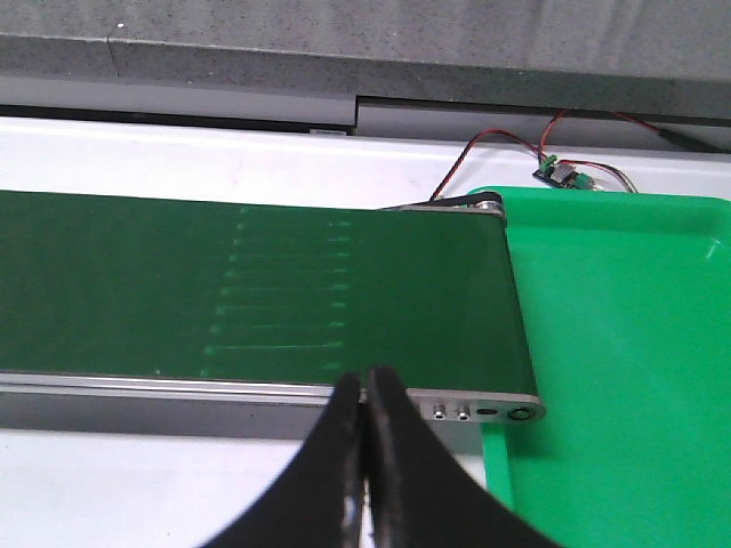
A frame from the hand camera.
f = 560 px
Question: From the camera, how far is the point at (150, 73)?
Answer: 52.2cm.

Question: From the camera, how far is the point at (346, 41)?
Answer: 52.5cm.

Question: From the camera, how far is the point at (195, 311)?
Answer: 34.6cm.

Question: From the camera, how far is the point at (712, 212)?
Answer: 48.7cm.

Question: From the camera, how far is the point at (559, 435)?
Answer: 36.9cm.

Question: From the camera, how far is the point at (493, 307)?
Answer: 35.7cm.

